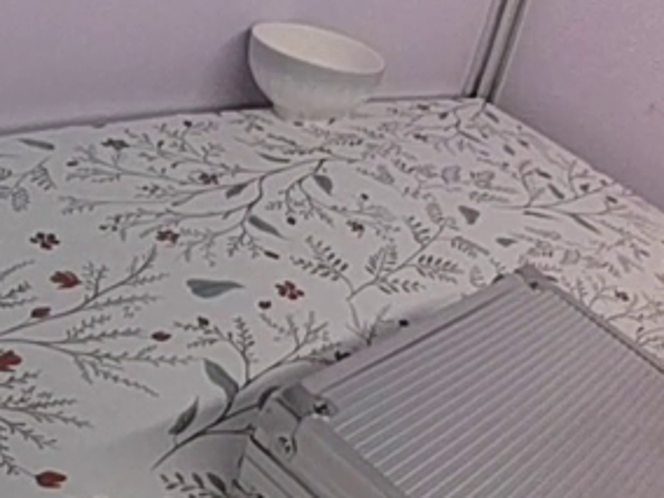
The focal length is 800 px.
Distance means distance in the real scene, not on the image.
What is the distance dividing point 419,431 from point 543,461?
0.052 metres

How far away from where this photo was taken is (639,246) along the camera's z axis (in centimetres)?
67.9

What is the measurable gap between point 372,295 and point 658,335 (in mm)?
227

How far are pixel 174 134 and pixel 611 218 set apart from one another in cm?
40.0

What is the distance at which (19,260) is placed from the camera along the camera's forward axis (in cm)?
40.8

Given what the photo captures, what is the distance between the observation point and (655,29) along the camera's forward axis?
0.809 metres

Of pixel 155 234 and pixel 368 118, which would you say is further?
pixel 368 118

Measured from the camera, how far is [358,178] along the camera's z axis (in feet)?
2.034

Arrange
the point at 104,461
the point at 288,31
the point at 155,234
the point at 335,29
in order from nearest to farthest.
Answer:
1. the point at 104,461
2. the point at 155,234
3. the point at 288,31
4. the point at 335,29

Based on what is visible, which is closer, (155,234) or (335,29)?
(155,234)

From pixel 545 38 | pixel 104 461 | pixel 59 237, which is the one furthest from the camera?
pixel 545 38

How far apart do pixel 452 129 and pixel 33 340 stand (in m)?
0.528

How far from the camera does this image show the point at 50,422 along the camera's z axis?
0.317m

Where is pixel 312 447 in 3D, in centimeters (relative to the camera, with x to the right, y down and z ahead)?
(-0.6, 6.8, 27.0)

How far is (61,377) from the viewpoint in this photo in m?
0.342

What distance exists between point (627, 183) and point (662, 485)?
0.624 m

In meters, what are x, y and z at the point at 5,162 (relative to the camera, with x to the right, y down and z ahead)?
(-0.214, -0.061, 0.498)

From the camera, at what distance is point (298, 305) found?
0.446 m

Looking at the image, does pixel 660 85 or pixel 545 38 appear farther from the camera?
pixel 545 38

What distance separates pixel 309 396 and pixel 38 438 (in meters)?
0.118

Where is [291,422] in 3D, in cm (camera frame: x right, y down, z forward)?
(-1.4, 6.0, 27.4)

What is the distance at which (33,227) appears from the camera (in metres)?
0.439

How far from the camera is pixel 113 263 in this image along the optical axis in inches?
16.94
